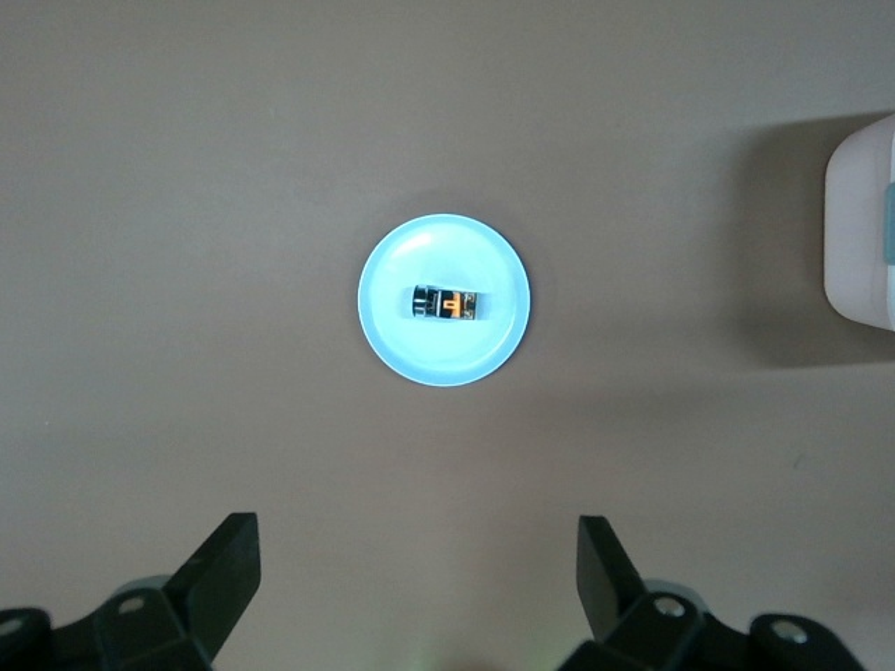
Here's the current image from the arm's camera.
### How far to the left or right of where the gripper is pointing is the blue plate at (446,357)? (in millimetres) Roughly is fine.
right: 4

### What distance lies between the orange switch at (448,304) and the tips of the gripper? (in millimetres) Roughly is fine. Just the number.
413

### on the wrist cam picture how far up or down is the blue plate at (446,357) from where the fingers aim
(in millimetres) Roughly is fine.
up: 6

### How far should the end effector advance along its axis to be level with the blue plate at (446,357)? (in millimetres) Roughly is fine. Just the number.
447

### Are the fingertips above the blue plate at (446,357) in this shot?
no

